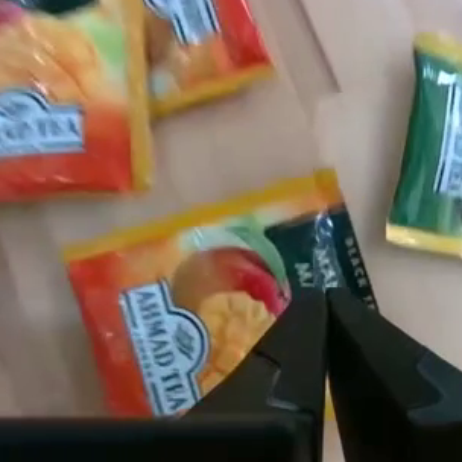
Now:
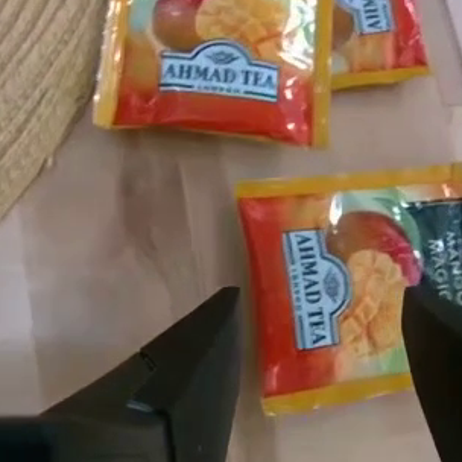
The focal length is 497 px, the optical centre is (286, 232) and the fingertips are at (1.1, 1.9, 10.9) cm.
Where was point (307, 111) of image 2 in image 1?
[125, 152]
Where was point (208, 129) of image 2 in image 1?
[10, 197]
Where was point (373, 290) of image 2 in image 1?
[236, 336]
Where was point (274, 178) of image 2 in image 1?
[104, 232]
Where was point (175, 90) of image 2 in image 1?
out of view
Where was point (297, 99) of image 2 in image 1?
[110, 140]
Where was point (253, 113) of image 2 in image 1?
[58, 168]
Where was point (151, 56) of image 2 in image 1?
out of view
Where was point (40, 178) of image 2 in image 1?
out of view
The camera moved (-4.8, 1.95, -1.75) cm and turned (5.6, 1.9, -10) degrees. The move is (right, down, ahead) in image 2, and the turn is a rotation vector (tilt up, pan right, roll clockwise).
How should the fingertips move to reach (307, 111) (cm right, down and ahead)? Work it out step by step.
Match in image 1: (125, 152)
Lens distortion: small
Without the rotation = (125, 152) rotated by (-5.6, -1.9, 10) degrees = (121, 172)
Shift in x = 121 - 307 = -186 px
Pixels from centre = 121 - 286 = -165 px
Depth = (focal length × move right - pixels from centre × move ahead) / shift = (497 × (-4.8) - (-165) × (-1.75)) / (-186) = (-2385.6 - 288.75) / (-186) = -2674.35 / (-186) = 14.4 cm
Right of the camera = (x - centre x) × depth / focal length = (307 - 286) × 14.4 / 497 = 0.6 cm
Down from the camera = (y - centre y) × depth / focal length = (111 - 232) × 14.4 / 497 = -3.5 cm
Offset = (right, down, depth) - fingertips = (0.6, -3.5, 14.4) - (1.1, 1.9, 10.9) = (-0.5, -5.4, 3.5) cm
Between the fingers? no
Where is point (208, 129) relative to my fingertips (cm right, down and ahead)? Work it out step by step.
Match in image 1: (10, 197)
Lens distortion: small
Without the rotation = (10, 197) rotated by (-5.6, -1.9, 10) degrees = (-4, 196)
Shift in x = -4 - 208 = -212 px
Pixels from centre = -4 - 286 = -290 px
Depth = (focal length × move right - pixels from centre × move ahead) / shift = (497 × (-4.8) - (-290) × (-1.75)) / (-212) = (-2385.6 - 507.5) / (-212) = -2893.1 / (-212) = 13.6 cm
Right of the camera = (x - centre x) × depth / focal length = (208 - 286) × 13.6 / 497 = -2.1 cm
Down from the camera = (y - centre y) × depth / focal length = (129 - 232) × 13.6 / 497 = -2.8 cm
Offset = (right, down, depth) - fingertips = (-2.1, -2.8, 13.6) - (1.1, 1.9, 10.9) = (-3.2, -4.7, 2.7) cm
Between the fingers? no
